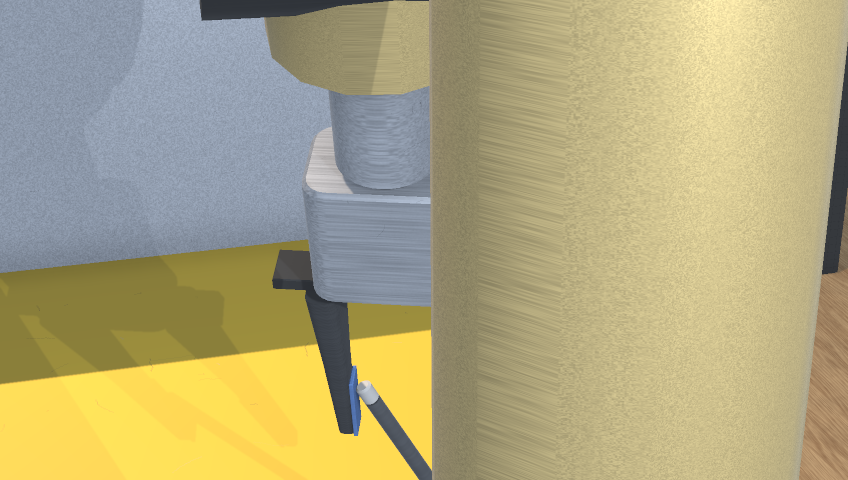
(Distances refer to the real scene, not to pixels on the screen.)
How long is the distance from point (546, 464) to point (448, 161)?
0.202ft

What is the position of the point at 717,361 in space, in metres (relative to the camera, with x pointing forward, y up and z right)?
(0.270, -0.023, 0.055)

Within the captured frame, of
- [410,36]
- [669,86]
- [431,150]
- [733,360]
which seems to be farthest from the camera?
[410,36]

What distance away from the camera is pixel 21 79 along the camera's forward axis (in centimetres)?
113.8

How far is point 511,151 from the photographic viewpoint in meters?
0.261

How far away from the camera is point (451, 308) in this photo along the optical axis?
0.946 feet

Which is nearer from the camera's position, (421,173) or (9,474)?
(421,173)

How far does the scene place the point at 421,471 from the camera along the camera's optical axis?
2.240 feet

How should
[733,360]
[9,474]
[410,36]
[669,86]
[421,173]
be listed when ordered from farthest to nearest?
[9,474] → [421,173] → [410,36] → [733,360] → [669,86]

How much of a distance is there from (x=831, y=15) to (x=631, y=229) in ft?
0.169

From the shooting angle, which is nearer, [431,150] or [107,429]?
[431,150]

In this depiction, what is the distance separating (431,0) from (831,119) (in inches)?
3.08

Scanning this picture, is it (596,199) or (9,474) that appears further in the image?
(9,474)

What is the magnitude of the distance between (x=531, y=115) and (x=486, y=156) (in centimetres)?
1.4

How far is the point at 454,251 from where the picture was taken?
0.926 ft

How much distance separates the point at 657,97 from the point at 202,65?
0.956 m

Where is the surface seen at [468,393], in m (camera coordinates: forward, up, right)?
(0.289, -0.031, 0.009)

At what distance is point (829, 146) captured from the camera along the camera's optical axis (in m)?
0.275

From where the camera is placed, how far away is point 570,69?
24.8 centimetres

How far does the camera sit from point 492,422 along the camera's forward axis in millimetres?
285

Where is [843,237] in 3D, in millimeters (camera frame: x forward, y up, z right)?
(3187, 5, 922)

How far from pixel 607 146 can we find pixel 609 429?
0.186 ft

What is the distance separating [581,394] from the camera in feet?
0.893
